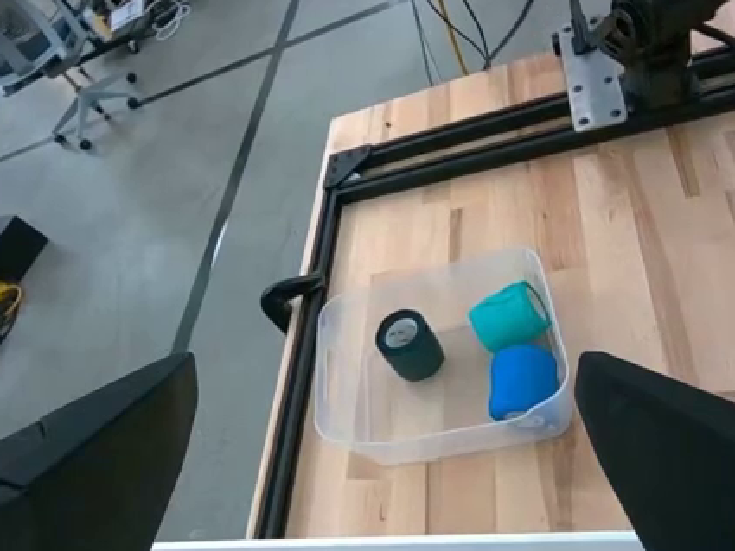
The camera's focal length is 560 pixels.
tool tip to the blue roll located at (524, 365) along axis = 28.5 centimeters
tool tip to the teal-green bandage roll located at (509, 320) along axis = 31.8 centimeters
tool tip to the dark green roll located at (409, 346) along axis = 32.3 centimeters
the dark green roll located at (409, 346) horizontal side vs hand = right
side offset the blue roll located at (524, 365) = right by 13.2 centimeters
